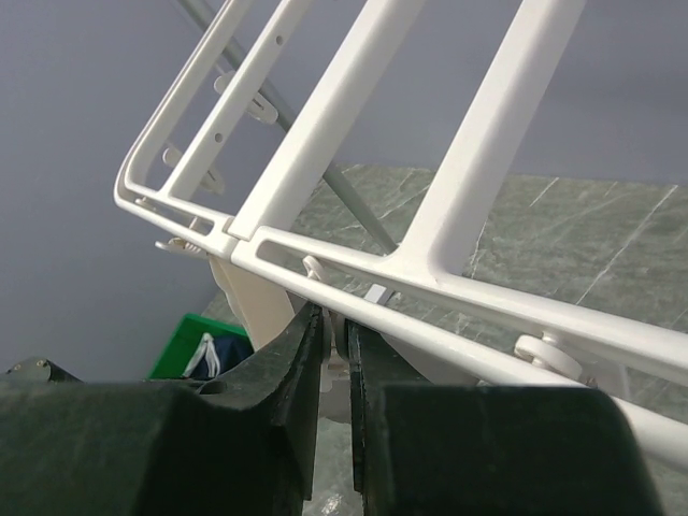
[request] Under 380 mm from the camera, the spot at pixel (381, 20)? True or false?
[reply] True.
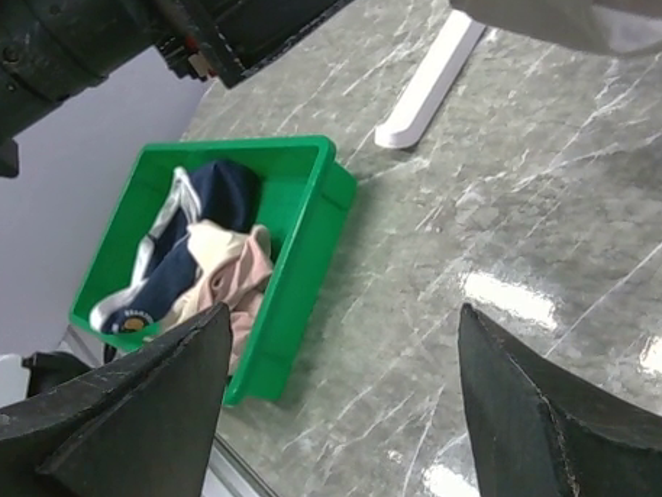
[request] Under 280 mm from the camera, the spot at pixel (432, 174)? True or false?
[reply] False.
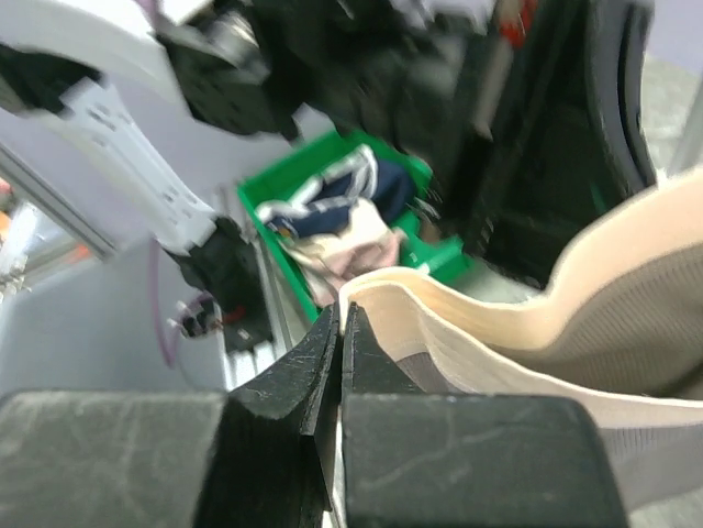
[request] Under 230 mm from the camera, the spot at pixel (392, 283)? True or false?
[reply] True.
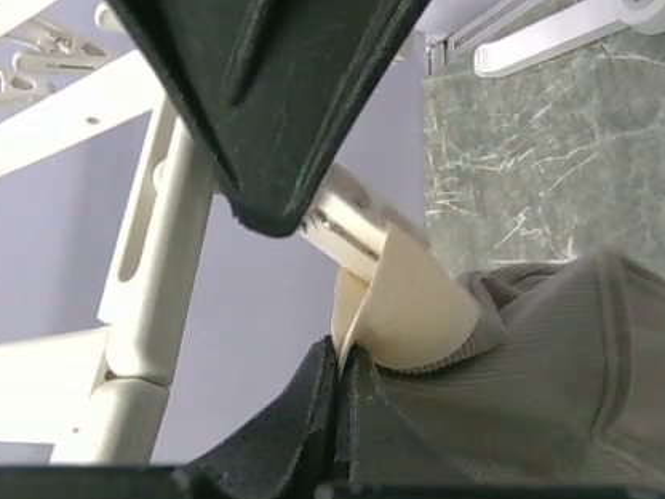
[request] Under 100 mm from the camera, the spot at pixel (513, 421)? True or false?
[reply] False.
